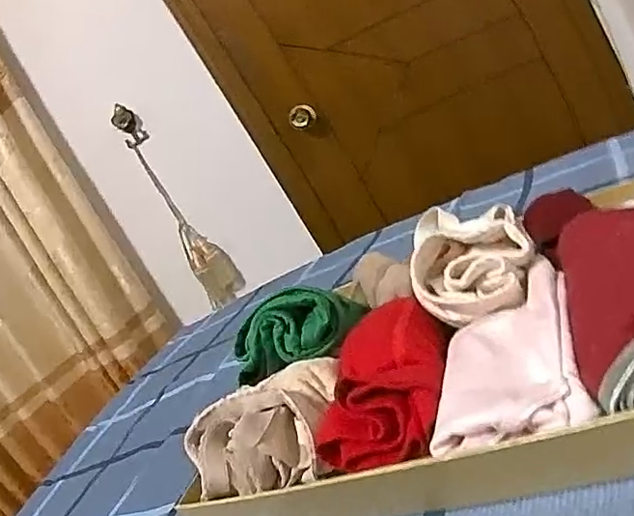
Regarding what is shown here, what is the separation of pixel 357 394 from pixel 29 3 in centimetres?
162.5

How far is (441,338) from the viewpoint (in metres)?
0.31

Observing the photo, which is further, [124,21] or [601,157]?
[124,21]

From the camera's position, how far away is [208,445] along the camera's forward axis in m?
0.30

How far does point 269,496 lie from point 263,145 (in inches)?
50.69

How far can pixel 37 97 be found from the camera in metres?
1.46

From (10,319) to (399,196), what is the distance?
1103 millimetres

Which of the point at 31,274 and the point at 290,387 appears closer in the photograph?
the point at 290,387

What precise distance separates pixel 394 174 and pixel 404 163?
1.48 inches

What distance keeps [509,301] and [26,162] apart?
140.6 centimetres

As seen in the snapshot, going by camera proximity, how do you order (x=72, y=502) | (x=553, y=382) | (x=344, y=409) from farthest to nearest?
(x=72, y=502) → (x=344, y=409) → (x=553, y=382)

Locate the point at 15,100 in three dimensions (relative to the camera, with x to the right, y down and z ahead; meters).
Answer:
(-0.787, -0.460, 1.390)

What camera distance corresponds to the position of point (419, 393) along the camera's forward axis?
256 mm

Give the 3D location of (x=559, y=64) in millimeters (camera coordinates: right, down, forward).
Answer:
(576, -523, 1365)

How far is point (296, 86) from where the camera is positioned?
143.8cm

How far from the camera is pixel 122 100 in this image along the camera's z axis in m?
1.47

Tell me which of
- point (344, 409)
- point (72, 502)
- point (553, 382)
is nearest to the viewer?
point (553, 382)

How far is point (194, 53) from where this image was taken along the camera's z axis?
1429 millimetres

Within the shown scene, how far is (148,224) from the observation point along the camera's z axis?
1.55m

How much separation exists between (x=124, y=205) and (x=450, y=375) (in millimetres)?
1417

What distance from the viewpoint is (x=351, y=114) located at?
1447 millimetres

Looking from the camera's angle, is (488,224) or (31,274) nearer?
(488,224)

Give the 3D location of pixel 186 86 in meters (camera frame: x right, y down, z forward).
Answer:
(-0.334, -0.449, 1.453)
